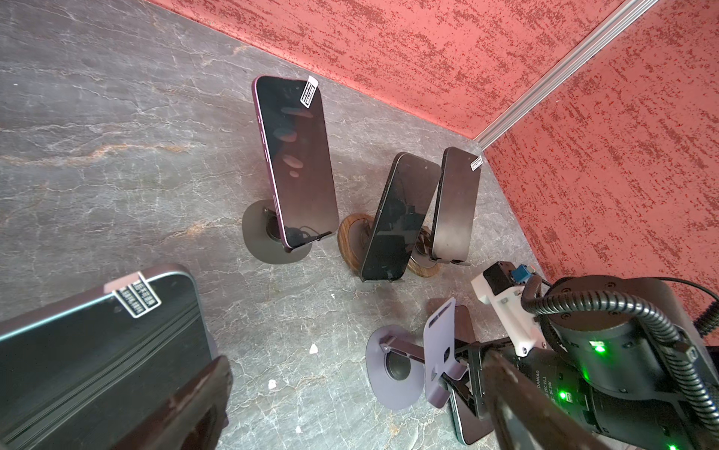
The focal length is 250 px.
(1) How far is the point at (484,337) from where the picture was taken?
Solution: 40.3 centimeters
(2) Which is closer to where the photo was taken from, the point at (115,21) or the point at (609,131)?
Solution: the point at (115,21)
(3) Need depth of the point at (122,113) from the camera.
Solution: 27.8 centimeters
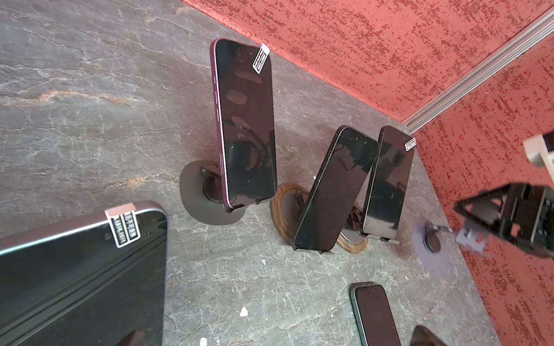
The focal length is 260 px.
(4) How far is the point at (475,23) from where the picture was taken?
Solution: 62.1 centimeters
(5) Which is closer to where the photo was taken from, the point at (5,254) or the point at (177,85)?
Solution: the point at (5,254)
(6) Need depth of the point at (94,24) from the camera.
Solution: 34.4 centimeters
